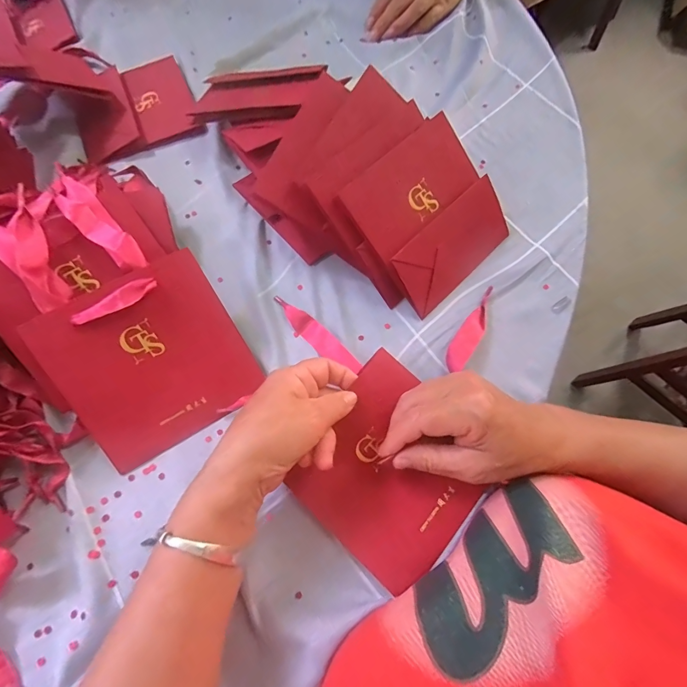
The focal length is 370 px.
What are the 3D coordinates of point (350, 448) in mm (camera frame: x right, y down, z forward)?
(6, 87, 303)

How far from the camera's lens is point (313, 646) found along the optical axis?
0.786 feet

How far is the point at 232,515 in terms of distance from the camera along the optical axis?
22.7cm

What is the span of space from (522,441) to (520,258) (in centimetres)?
20.6

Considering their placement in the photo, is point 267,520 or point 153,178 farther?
point 153,178

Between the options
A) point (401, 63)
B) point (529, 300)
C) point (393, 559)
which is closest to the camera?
point (393, 559)

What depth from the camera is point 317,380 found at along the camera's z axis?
0.937ft

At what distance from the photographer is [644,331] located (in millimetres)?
1272

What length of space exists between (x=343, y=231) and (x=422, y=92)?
0.292 meters

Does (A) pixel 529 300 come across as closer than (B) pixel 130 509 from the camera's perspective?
No

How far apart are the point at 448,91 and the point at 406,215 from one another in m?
0.252

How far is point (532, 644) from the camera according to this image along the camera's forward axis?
18.1 cm

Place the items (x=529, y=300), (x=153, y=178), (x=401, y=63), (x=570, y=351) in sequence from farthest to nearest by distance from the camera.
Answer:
(x=570, y=351)
(x=401, y=63)
(x=153, y=178)
(x=529, y=300)

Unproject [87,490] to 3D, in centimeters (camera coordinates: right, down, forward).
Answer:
(-20.6, 11.8, 29.5)

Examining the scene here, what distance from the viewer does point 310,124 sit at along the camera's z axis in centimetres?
33.3

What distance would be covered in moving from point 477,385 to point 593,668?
0.505 feet

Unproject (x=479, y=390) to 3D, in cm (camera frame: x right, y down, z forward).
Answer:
(9.6, 3.3, 25.8)

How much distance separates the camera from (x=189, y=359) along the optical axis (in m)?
0.310

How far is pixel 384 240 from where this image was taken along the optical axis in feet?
1.067

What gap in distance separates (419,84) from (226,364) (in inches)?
17.23

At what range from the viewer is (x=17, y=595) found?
27.1cm

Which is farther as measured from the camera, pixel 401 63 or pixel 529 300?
pixel 401 63

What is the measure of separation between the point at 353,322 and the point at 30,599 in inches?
12.99
